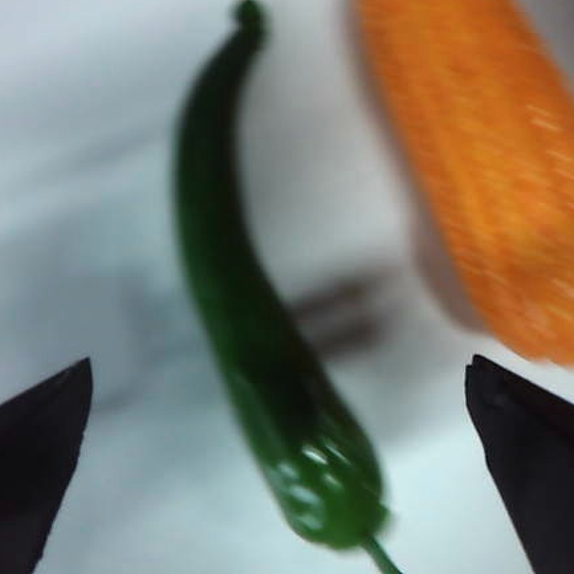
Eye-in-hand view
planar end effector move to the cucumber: left: 0.6cm, then up: 0.0cm
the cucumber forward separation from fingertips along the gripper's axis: 2.7cm
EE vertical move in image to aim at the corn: up
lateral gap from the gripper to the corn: right: 5.7cm
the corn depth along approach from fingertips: 3.9cm
